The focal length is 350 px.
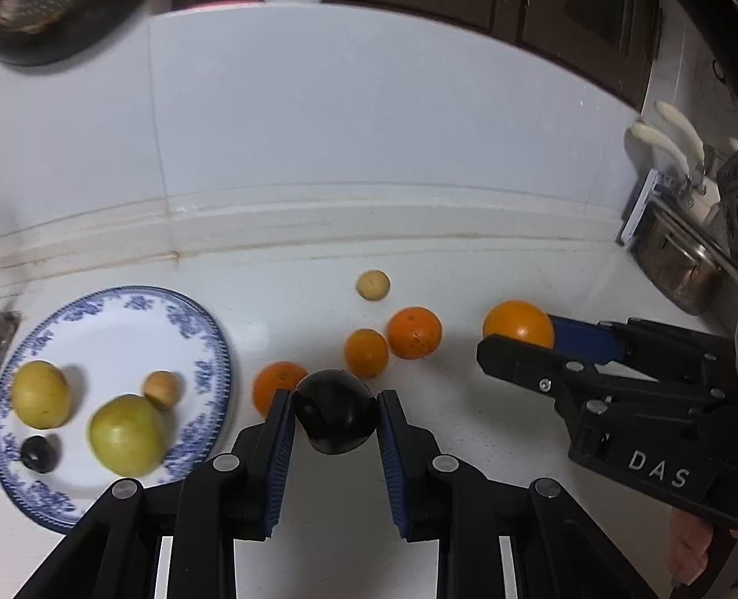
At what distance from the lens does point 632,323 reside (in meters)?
0.145

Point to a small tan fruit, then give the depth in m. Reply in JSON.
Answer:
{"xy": [373, 285], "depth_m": 0.291}

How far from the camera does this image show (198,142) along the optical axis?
0.264 metres

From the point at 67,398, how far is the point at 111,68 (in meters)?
0.272

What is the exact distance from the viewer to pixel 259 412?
19.3 cm

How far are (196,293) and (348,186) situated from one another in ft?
0.606

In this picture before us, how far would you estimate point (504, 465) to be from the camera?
0.201 meters

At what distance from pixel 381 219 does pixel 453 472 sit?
12.60 inches

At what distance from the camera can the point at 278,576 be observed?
132 mm

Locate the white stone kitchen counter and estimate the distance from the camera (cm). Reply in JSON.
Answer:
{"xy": [465, 421], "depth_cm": 22.5}

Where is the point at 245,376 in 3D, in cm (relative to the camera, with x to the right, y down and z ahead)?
(-8.6, 5.4, 22.6)

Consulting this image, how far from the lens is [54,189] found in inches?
8.88

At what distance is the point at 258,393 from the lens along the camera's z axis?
0.192 m

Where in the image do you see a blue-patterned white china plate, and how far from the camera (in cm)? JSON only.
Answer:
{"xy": [115, 324], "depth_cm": 23.1}

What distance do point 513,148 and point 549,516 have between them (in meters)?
0.408

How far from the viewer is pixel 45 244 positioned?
0.804 feet

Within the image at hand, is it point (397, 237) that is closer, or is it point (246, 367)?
point (246, 367)

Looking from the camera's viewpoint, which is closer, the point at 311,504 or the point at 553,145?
the point at 311,504

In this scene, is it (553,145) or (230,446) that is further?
(553,145)

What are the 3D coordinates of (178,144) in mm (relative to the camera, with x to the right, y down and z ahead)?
(-170, -145, 257)
